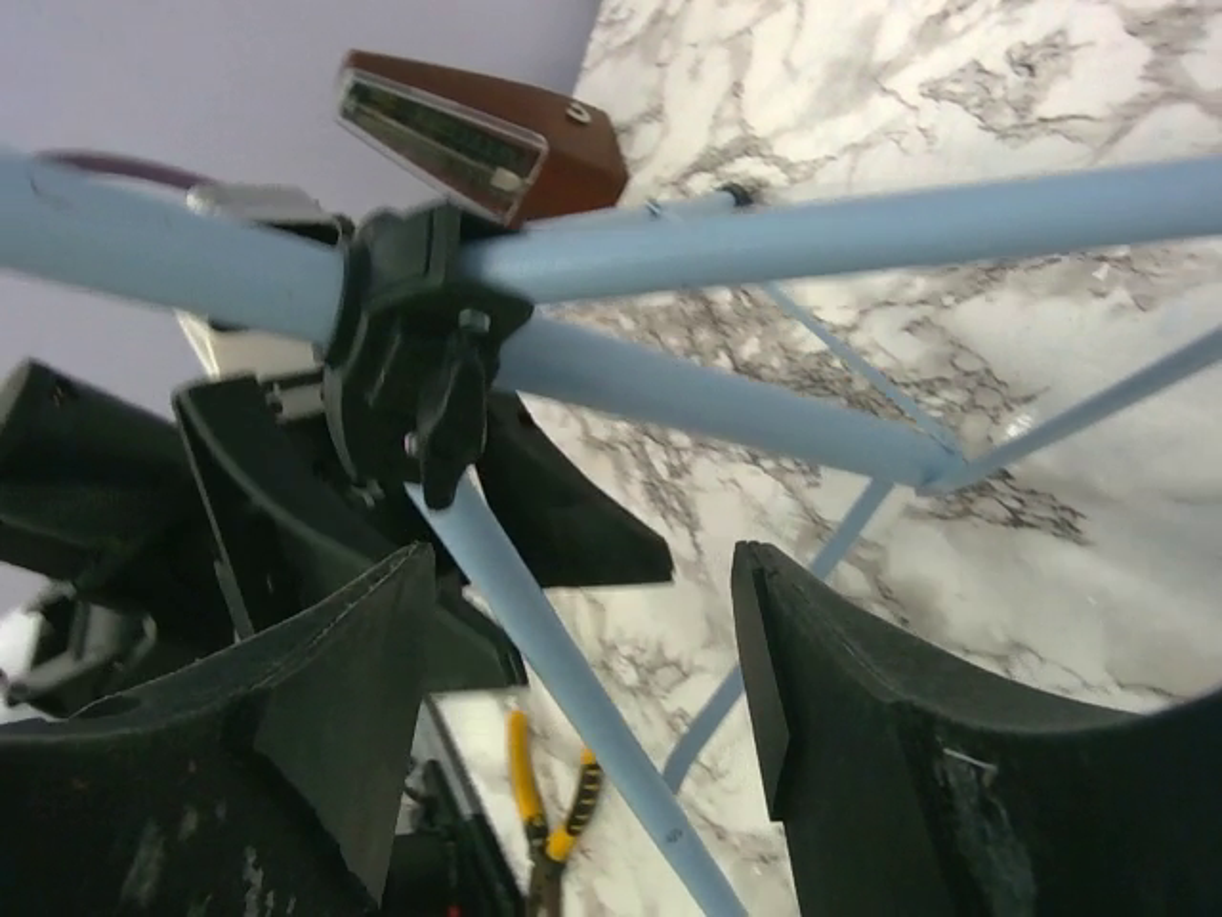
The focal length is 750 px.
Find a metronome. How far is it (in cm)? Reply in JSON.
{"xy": [516, 151], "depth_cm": 53.3}
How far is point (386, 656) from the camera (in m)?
0.116
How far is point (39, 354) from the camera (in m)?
0.591
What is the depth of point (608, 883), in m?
0.441
